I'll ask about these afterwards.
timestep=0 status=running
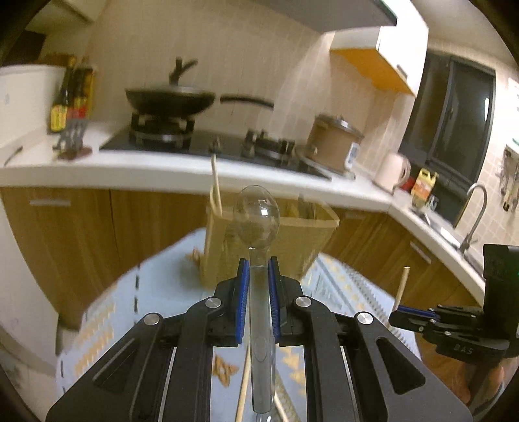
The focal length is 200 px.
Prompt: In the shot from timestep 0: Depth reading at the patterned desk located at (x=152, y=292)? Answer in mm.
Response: 251 mm

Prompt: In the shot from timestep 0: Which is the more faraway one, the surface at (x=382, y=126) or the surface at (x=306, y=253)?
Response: the surface at (x=382, y=126)

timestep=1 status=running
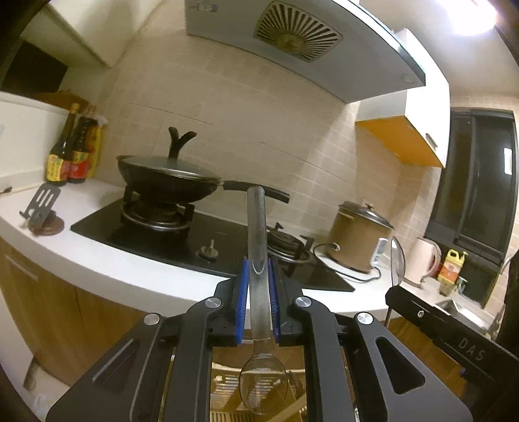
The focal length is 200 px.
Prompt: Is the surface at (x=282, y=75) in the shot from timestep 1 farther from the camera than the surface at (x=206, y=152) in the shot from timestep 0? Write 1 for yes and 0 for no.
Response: 1

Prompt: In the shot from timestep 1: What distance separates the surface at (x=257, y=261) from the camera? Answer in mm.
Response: 114 mm

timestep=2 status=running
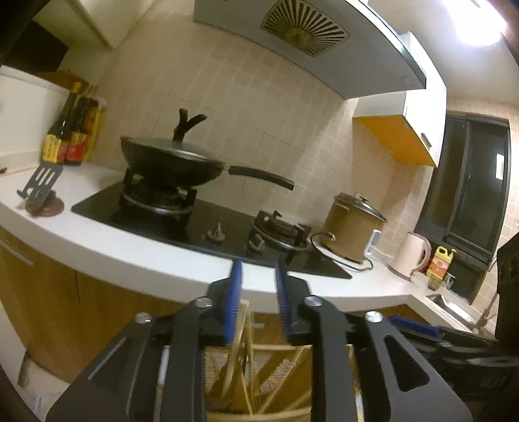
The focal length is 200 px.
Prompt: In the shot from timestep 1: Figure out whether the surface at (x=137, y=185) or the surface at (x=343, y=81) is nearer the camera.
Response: the surface at (x=137, y=185)

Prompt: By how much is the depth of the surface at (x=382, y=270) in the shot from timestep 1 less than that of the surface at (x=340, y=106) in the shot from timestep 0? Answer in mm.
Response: 214 mm

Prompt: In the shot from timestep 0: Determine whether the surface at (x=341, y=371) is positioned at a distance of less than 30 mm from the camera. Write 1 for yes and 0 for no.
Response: 0

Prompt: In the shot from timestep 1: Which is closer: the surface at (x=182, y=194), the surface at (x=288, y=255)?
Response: the surface at (x=182, y=194)

